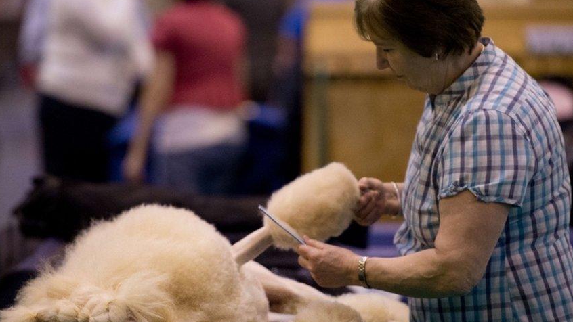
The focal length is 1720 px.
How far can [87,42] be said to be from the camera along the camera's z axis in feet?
27.0

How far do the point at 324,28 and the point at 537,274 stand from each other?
5.23 metres

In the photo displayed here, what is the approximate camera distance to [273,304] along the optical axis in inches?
140

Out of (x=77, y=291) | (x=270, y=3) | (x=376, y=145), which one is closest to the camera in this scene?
(x=77, y=291)

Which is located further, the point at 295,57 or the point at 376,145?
the point at 295,57

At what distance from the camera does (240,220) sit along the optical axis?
451 cm

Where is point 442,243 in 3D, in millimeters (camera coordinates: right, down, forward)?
(255, 134, 2803)

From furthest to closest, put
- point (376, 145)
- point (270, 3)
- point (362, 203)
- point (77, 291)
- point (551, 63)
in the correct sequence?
point (270, 3)
point (551, 63)
point (376, 145)
point (362, 203)
point (77, 291)

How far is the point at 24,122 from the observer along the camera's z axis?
48.0ft

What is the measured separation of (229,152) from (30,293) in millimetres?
5257

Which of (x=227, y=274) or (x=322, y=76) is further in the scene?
(x=322, y=76)

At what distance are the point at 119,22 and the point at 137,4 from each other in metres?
0.93

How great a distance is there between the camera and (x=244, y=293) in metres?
3.16

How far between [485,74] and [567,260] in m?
0.37

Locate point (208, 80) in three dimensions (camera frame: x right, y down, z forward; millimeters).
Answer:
(-372, -385, 8235)

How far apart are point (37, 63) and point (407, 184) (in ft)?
20.4

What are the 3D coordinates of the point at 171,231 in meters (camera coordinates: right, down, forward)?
(-0.21, 0.13, 3.15)

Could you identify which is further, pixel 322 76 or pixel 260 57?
pixel 260 57

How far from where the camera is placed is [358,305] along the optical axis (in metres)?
3.46

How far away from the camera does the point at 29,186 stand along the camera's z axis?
10.3 meters

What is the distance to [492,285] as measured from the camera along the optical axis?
118 inches

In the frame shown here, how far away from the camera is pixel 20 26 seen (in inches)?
610

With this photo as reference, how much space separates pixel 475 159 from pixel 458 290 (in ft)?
0.74
